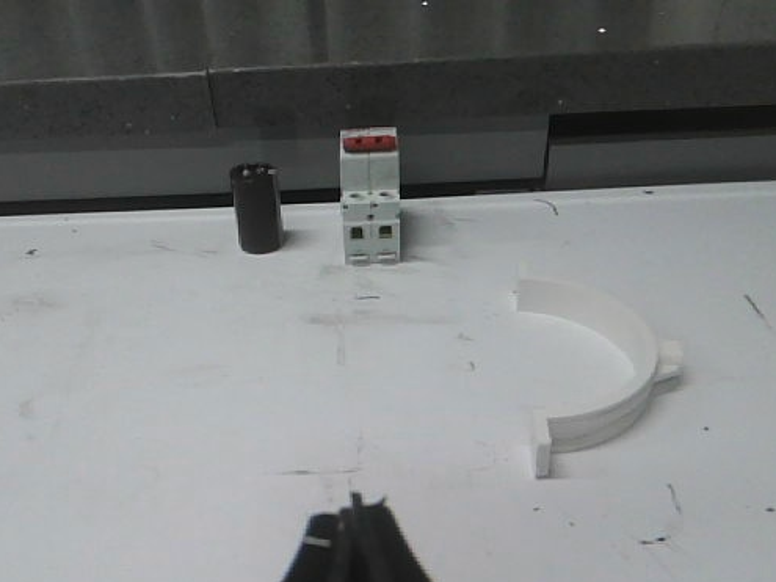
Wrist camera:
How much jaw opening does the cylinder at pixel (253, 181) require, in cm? roughly 2.8 cm
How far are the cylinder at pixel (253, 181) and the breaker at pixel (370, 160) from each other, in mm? Best guess: 75 mm.
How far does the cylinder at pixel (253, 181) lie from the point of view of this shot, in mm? Maybe 476 mm.
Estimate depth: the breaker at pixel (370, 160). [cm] About 45.6 cm from the camera.
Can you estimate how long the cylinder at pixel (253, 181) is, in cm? It comes to about 5.6 cm.
